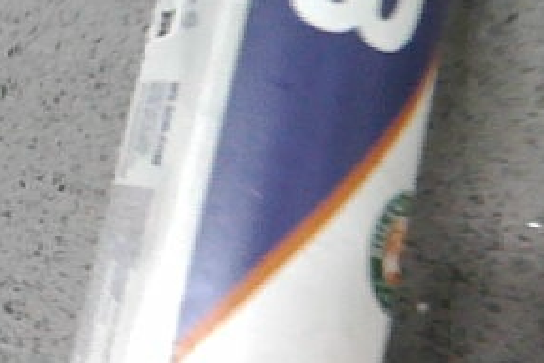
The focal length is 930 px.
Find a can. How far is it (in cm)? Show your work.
Position in the image: (235, 333)
Edges: (109, 215), (399, 267)
Apparent span = √((399 − 109)² + (267 − 215)²) = 295 px
Physical span ≈ 6.8 cm
Depth = focal length × physical span / apparent span = 930 × 6.8 / 295 = 21.4 cm
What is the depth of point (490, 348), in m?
0.262
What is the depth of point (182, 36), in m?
0.213
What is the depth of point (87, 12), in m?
0.294
